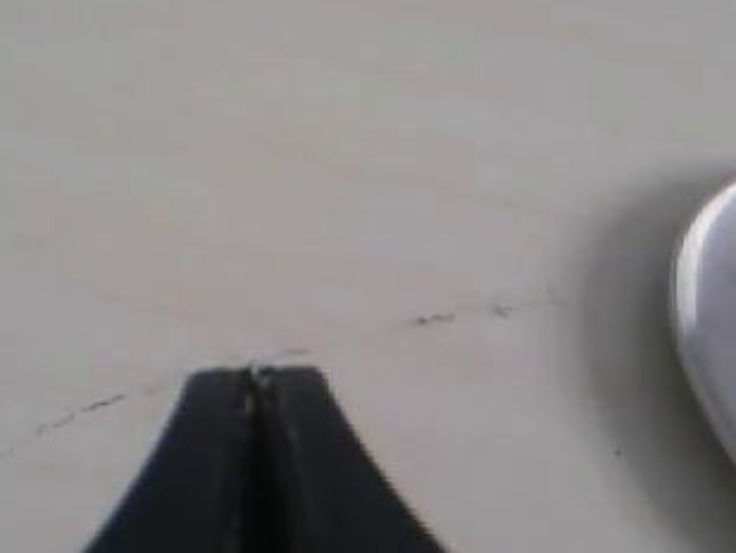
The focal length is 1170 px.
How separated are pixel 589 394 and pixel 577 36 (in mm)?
226

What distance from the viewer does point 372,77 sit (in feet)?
1.609

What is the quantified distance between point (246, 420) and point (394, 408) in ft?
0.839

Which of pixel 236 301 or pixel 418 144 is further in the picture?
pixel 418 144

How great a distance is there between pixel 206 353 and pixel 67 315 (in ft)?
0.146

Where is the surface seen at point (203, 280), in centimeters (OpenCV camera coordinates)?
(-5.3, 0.1, 38.1)

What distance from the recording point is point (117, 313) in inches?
14.29

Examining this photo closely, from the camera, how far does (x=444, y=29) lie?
1.746 feet

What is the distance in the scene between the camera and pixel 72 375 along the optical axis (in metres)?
0.341

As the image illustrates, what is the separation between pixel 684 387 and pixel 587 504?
63mm

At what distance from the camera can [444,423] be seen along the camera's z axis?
35.7 centimetres

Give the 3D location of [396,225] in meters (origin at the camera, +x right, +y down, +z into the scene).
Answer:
(0.010, -0.018, 0.421)

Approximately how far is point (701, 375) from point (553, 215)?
0.087 m

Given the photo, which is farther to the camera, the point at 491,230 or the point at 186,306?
the point at 491,230

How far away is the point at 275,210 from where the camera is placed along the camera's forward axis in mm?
414

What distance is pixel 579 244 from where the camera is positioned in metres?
0.433

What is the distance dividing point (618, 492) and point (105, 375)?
150 mm

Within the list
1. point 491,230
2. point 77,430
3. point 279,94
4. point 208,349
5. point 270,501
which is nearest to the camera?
point 270,501

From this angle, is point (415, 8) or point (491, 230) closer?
point (491, 230)

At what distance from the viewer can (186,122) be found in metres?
0.444

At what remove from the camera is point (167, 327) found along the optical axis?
0.363 metres

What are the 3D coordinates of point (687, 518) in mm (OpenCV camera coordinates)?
(87, 66, 350)

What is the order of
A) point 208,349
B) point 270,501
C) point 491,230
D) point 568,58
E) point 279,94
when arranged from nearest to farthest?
point 270,501 < point 208,349 < point 491,230 < point 279,94 < point 568,58
